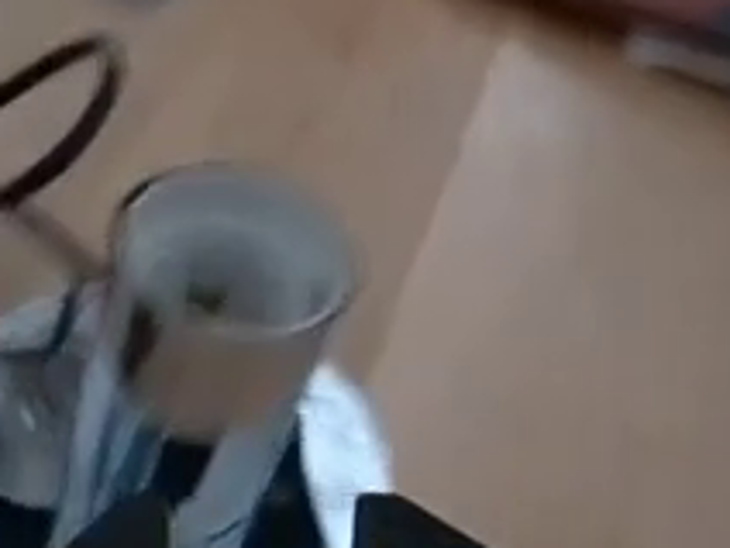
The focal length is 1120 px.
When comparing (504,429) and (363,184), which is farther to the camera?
(363,184)

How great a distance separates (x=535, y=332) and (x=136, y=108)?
134mm

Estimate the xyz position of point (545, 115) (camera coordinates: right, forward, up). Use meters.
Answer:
(0.058, 0.394, 0.052)

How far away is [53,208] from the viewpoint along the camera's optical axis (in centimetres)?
29.8

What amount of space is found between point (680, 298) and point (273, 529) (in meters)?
0.165

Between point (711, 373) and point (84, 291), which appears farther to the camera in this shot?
point (711, 373)

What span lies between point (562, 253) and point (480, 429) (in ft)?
0.251

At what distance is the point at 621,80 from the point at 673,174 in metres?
0.049

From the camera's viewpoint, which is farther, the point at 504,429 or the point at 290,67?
the point at 290,67

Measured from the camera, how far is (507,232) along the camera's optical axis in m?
0.348

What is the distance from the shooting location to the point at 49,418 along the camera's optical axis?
23.4 centimetres

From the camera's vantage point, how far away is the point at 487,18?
42.8 centimetres

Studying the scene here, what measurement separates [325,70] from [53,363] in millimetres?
168

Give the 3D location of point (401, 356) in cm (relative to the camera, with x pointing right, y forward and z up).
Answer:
(0.8, 30.3, -2.2)

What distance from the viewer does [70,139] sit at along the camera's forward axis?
0.315 meters

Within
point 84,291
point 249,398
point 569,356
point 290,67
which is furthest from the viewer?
point 290,67

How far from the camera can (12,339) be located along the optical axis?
0.249 metres

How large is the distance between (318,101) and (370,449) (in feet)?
0.460

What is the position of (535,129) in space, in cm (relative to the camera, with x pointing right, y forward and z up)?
(5.3, 38.6, 4.7)

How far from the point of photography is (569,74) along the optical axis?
41.6 cm

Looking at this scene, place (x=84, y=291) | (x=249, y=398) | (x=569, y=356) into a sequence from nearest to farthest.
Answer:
(x=249, y=398)
(x=84, y=291)
(x=569, y=356)

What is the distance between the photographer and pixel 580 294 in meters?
0.342

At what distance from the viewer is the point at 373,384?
29.5cm
